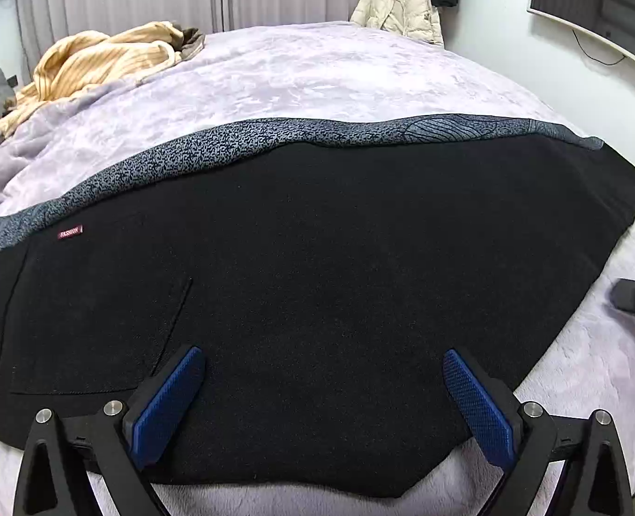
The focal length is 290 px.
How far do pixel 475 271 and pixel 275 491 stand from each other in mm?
129

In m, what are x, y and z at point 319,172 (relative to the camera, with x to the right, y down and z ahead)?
(0.001, -0.050, 0.163)

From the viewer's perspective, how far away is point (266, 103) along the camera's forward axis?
0.956 ft

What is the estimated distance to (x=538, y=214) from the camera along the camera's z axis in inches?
6.20

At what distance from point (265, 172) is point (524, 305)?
16.0 centimetres

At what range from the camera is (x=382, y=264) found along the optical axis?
12.7cm

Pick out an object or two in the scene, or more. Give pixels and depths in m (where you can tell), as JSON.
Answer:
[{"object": "yellow striped blanket", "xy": [101, 64]}, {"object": "grey patterned lining strip", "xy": [180, 157], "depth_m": 0.166}, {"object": "black pants", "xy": [320, 250], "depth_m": 0.131}, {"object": "wall screen", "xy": [599, 8]}, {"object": "cream jacket", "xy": [399, 3]}, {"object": "small red label", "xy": [70, 232]}]

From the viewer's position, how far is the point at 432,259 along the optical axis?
0.429ft

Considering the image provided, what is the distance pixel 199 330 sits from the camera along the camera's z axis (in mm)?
107

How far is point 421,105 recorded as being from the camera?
287 mm

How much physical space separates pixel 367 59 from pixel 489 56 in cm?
138.0

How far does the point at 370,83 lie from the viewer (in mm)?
334

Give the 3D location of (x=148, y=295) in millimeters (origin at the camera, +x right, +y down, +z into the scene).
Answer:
(-78, 17, 116)

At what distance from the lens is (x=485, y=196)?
0.539 feet

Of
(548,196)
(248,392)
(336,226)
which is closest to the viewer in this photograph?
(248,392)

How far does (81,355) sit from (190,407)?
0.209ft

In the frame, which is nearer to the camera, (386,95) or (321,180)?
(321,180)

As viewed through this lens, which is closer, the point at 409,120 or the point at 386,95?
the point at 409,120
